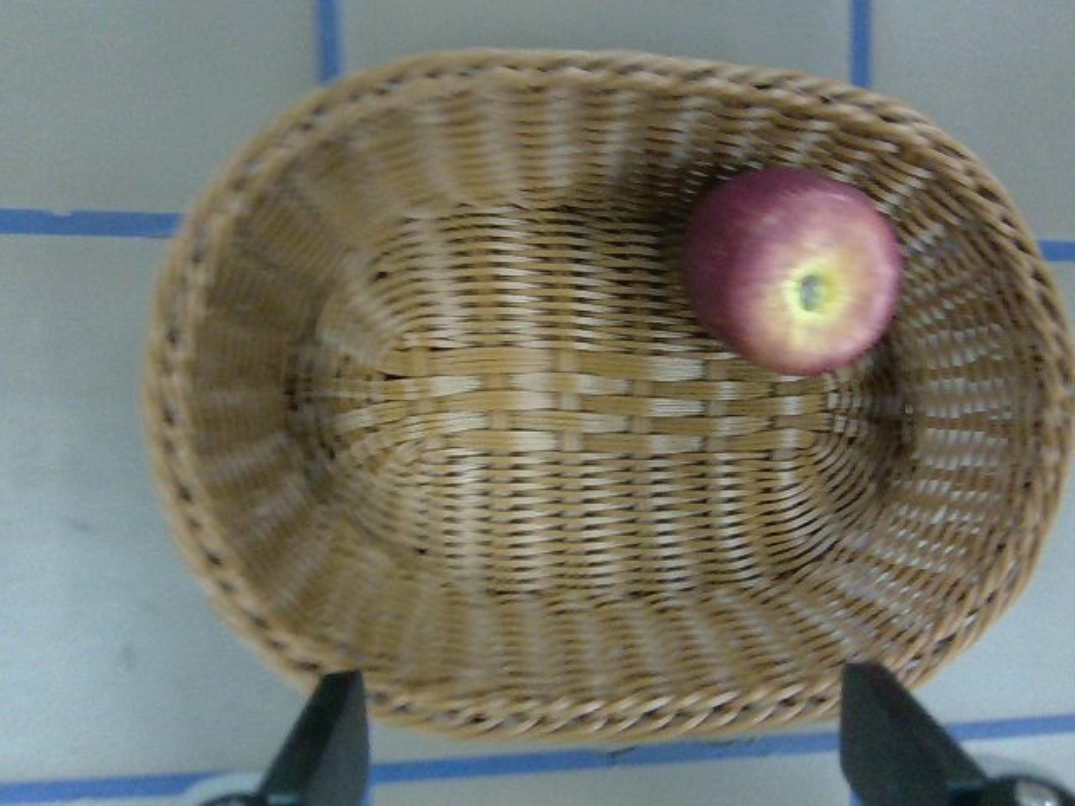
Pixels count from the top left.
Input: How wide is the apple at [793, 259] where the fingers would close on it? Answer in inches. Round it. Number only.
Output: 3
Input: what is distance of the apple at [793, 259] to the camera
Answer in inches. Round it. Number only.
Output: 11
